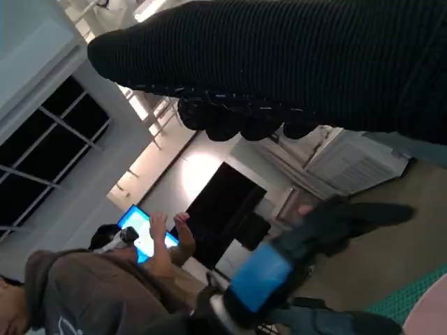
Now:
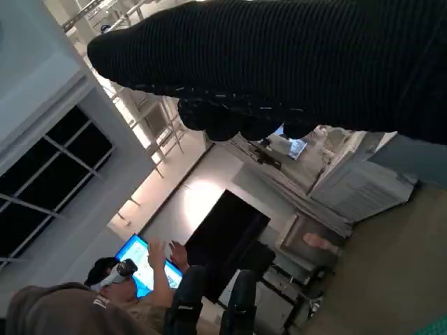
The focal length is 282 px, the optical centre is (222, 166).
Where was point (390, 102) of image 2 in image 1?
on the gripper
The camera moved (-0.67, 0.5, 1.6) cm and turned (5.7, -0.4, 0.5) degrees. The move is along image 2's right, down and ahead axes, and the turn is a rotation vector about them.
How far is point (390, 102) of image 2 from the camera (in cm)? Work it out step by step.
Match in image 1: it moves with the camera, so can't triangulate
Depth by eye ~ 5.4 cm
